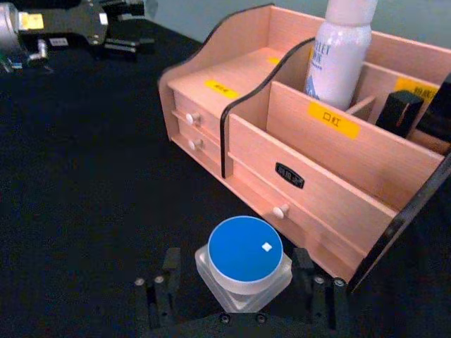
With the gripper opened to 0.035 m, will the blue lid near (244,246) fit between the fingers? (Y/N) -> N.
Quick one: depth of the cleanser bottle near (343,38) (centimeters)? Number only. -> 21.9
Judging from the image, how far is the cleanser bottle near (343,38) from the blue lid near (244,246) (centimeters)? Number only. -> 17.9
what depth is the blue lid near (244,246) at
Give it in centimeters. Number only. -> 19.9
